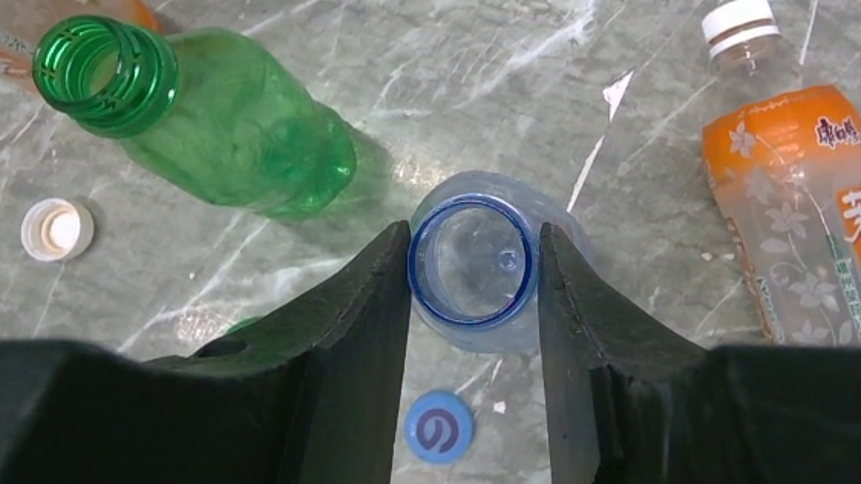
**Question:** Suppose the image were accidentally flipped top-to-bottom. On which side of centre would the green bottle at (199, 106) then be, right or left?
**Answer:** left

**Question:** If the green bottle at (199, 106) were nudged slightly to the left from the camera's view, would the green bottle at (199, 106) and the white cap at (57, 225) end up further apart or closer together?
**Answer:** closer together

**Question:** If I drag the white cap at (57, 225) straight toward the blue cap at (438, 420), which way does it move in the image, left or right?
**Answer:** right

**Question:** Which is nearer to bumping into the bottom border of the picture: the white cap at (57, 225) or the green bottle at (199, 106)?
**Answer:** the white cap

